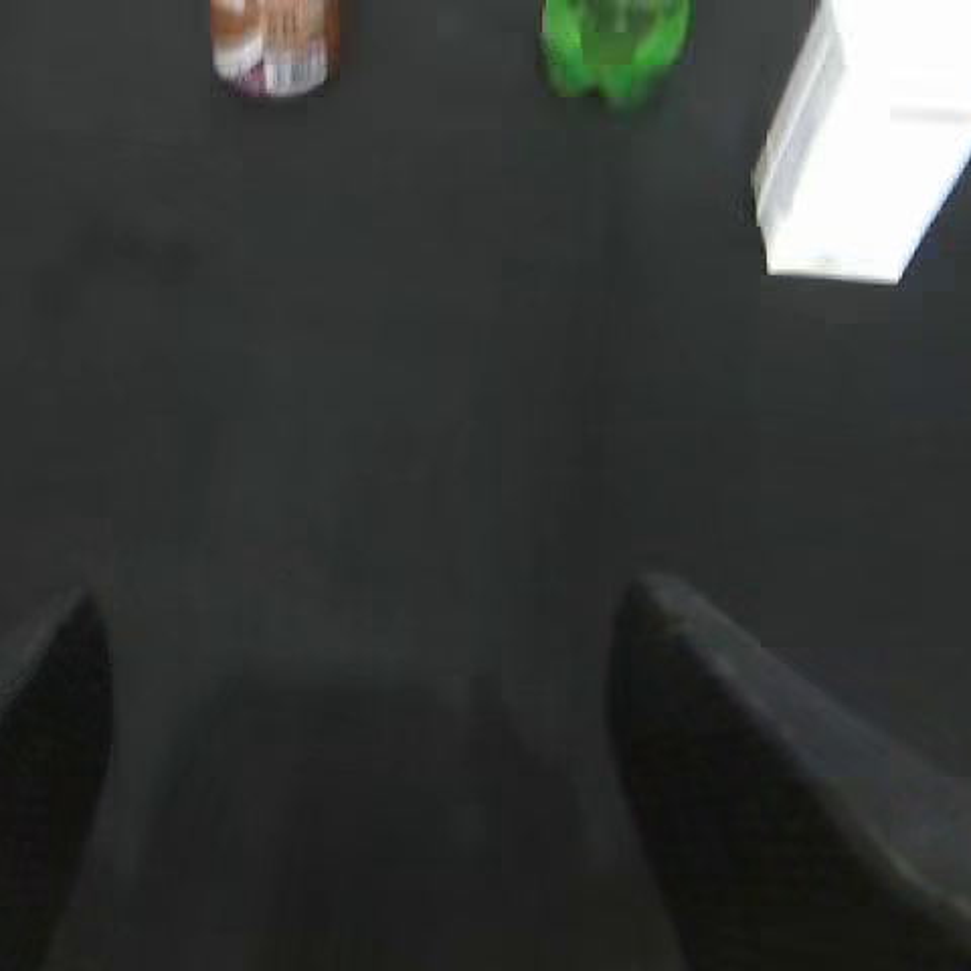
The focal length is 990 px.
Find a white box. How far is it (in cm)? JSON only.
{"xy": [889, 132], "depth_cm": 31.4}
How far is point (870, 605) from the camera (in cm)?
28.9
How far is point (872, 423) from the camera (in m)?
0.324
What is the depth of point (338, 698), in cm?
27.4
